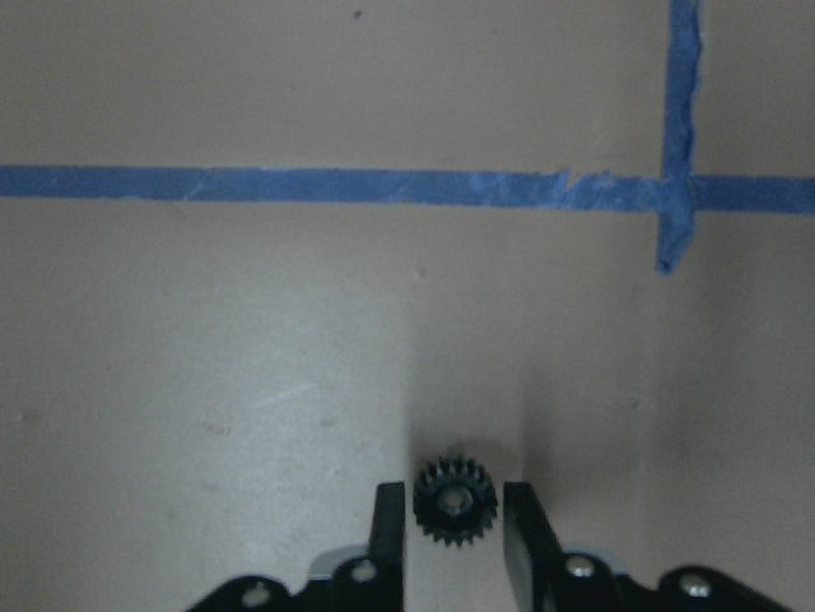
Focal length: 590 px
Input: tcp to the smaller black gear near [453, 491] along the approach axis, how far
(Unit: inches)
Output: approximately 0.2 in
